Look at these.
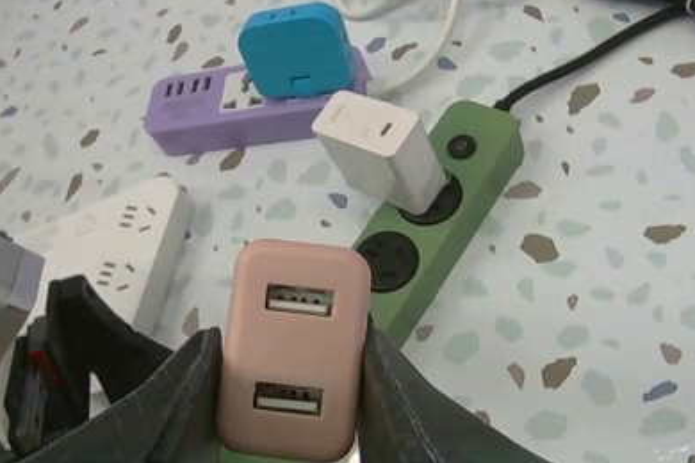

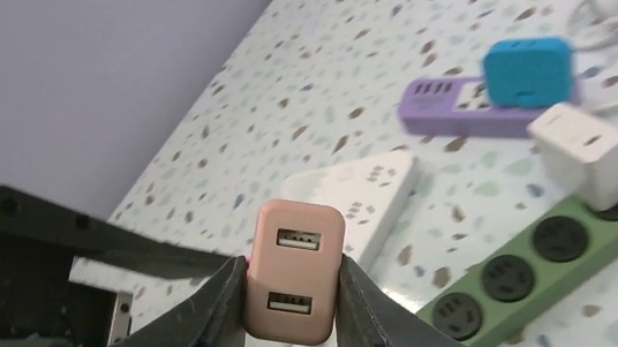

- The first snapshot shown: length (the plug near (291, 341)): 4cm
